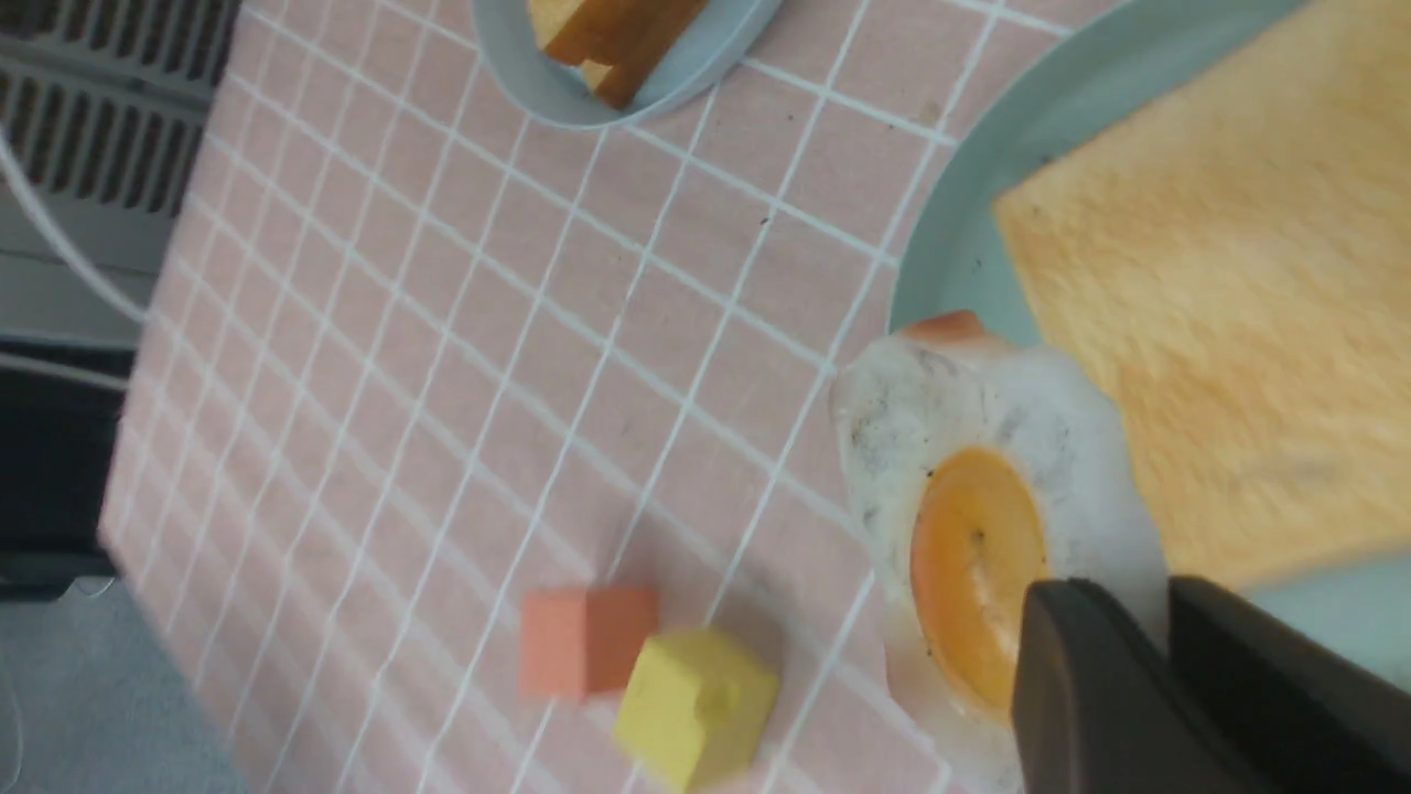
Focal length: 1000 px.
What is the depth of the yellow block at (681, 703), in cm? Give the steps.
Physical size ≈ 4.7 cm
Edge pixels: (628, 682), (760, 735)
Size in the image = sqrt((760 - 628)^2 + (735 - 682)^2) = 142 px
Distance = focal length * physical size / size in the image = 1000 * 4.7 / 142 = 33.1 cm
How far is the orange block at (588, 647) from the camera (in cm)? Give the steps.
Physical size ≈ 3.7 cm
Edge pixels: (588, 588), (588, 696)
Size in the image = 696 - 588 = 108 px
Distance = focal length * physical size / size in the image = 1000 * 3.7 / 108 = 34.3 cm
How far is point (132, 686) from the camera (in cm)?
194.6
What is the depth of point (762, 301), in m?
0.362
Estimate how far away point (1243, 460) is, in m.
0.228
